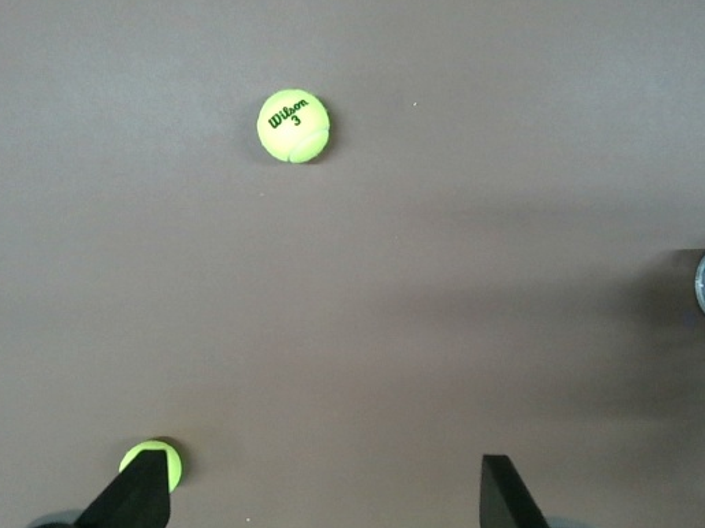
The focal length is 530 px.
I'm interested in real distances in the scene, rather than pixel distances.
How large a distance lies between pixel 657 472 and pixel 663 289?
9.12 inches

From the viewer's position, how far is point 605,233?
1.862 feet

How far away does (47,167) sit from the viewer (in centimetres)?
56.3

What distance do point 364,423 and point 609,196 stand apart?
37.1cm

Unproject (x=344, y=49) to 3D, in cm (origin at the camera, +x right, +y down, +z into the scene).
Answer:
(-0.8, -21.3, 53.4)

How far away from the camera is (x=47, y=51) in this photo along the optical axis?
0.54 meters

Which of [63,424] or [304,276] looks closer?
[304,276]

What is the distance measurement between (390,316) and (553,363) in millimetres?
195

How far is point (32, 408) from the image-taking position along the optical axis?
2.039ft

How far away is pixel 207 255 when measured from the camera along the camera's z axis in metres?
0.58

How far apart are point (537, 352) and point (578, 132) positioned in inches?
9.55

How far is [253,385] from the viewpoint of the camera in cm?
61.0

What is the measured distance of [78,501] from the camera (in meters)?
0.65

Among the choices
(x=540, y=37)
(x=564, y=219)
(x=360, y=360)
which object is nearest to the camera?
(x=540, y=37)

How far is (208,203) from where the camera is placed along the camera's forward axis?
0.57 meters

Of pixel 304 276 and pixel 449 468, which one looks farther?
pixel 449 468

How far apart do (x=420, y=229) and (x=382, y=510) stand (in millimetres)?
352

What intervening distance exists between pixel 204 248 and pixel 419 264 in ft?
0.77

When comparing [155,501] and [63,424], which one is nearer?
[155,501]

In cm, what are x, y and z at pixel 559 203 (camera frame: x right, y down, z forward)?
(21.9, -6.4, 56.2)

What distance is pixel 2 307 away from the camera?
0.59 meters

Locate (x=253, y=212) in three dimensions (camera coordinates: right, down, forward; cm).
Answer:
(-10.5, -5.4, 56.9)

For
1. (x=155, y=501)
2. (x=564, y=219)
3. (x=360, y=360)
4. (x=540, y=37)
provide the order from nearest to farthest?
(x=155, y=501) → (x=540, y=37) → (x=564, y=219) → (x=360, y=360)
